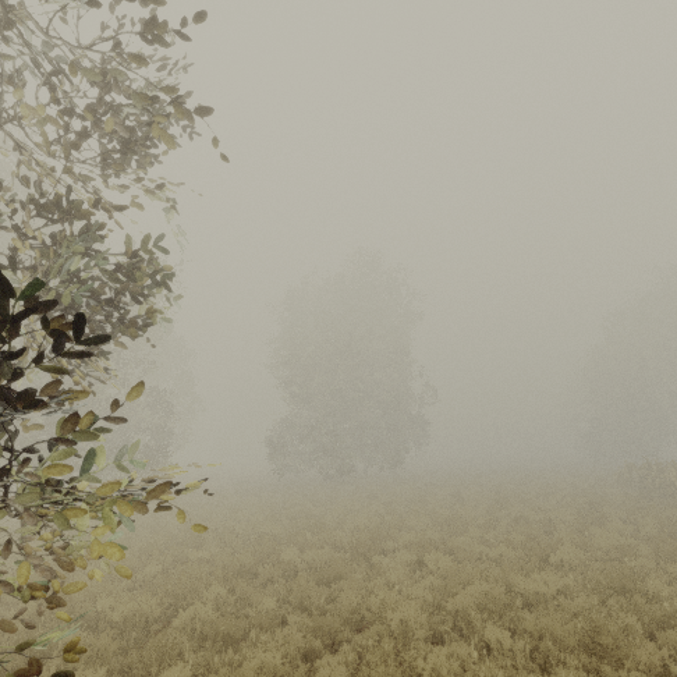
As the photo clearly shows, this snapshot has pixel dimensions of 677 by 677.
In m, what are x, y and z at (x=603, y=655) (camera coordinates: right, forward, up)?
(3.23, 5.06, -3.86)

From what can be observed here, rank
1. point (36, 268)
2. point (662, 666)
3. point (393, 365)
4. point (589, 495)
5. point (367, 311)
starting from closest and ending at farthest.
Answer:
point (36, 268) < point (662, 666) < point (589, 495) < point (393, 365) < point (367, 311)

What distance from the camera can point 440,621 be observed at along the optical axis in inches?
278

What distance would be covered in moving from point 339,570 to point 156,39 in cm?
903

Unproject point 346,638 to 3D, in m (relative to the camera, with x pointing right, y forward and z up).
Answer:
(0.12, 6.44, -4.57)

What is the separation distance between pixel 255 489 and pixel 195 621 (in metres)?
21.9

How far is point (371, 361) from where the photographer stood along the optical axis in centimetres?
3362

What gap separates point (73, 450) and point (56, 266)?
2347 mm

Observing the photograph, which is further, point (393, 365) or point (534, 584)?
point (393, 365)

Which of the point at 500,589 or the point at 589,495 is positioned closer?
the point at 500,589

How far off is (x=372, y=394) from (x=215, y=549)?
20054mm

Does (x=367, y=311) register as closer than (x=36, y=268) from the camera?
No

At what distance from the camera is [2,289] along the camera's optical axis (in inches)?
89.1

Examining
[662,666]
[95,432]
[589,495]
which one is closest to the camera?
[95,432]

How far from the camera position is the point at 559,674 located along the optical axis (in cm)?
486

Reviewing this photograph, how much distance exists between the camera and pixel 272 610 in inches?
299

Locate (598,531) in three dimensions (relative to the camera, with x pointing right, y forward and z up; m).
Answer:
(7.12, 11.65, -5.30)

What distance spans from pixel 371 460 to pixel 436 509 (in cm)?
1577

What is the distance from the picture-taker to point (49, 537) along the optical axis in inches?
132

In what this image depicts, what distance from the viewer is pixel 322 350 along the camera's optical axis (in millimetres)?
31381

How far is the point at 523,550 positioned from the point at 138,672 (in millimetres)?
8045
